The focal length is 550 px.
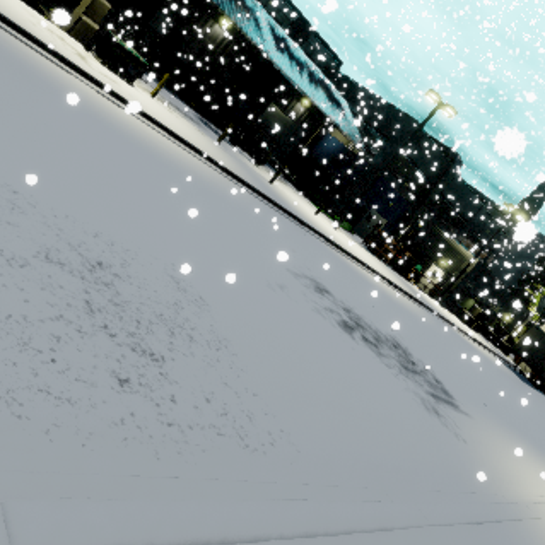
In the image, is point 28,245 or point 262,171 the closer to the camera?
point 28,245

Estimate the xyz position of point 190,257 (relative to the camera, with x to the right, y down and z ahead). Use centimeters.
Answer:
(-135, -29, 989)

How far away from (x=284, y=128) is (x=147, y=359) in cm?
4203

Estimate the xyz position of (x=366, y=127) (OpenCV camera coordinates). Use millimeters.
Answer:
(8114, -12319, 45043)

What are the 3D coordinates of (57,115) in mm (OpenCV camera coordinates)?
(-4235, -3208, 11752)

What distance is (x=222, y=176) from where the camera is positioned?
20663mm

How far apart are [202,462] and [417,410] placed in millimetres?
7766

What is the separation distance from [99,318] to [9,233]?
137 cm

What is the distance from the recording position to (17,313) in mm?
5191

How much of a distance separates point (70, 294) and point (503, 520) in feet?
23.9

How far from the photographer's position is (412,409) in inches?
456

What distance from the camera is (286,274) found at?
46.4 ft

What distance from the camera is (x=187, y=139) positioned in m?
19.9

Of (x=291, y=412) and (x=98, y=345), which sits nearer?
(x=98, y=345)

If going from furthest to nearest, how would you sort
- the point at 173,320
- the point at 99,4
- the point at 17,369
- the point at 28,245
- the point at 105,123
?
the point at 99,4, the point at 105,123, the point at 173,320, the point at 28,245, the point at 17,369

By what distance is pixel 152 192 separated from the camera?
11828 mm

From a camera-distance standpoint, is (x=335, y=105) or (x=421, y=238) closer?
(x=335, y=105)

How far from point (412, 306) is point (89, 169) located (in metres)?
23.1

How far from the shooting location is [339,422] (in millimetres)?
8112

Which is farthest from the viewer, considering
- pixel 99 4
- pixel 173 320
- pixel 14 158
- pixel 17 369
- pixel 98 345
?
pixel 99 4

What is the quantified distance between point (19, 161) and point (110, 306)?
317 cm

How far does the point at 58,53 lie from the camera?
1642 cm

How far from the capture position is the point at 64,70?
16.3m
